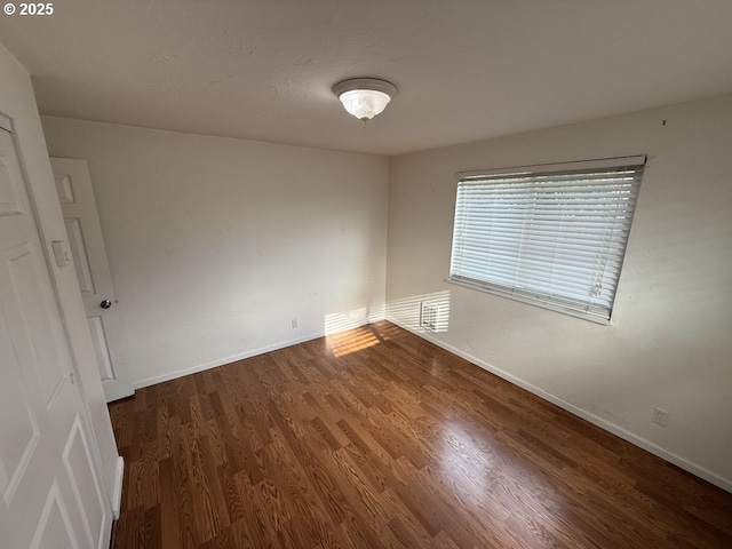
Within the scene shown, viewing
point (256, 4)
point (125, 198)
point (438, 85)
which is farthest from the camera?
point (125, 198)

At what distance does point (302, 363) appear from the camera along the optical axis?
9.83 ft

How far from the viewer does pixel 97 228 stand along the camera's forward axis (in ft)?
6.98

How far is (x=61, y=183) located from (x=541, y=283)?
3.64 m

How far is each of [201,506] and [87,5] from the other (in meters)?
2.17

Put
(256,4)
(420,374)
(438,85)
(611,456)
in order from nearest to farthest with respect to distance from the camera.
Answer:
(256,4)
(438,85)
(611,456)
(420,374)

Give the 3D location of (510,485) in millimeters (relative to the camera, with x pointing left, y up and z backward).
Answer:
(-855, -1247, -1696)

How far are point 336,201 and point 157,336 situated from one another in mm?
2207

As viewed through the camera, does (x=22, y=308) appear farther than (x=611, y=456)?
No

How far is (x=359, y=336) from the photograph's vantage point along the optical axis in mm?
3625

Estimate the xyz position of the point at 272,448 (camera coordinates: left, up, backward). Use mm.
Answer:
(630, -1179, -1939)

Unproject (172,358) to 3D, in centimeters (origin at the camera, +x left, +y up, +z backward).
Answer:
(181, -79, -269)

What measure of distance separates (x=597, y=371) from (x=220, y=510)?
103 inches

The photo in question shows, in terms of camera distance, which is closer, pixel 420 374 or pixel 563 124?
pixel 563 124

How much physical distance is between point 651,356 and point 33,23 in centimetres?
334

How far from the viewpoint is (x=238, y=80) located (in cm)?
135

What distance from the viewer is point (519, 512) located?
1.54m

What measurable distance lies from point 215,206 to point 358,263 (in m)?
1.74

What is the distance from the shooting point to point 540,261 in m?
2.38

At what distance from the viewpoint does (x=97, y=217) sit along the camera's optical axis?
2.12m

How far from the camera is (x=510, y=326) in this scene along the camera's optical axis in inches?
104

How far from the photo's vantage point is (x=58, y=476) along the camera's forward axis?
100 centimetres
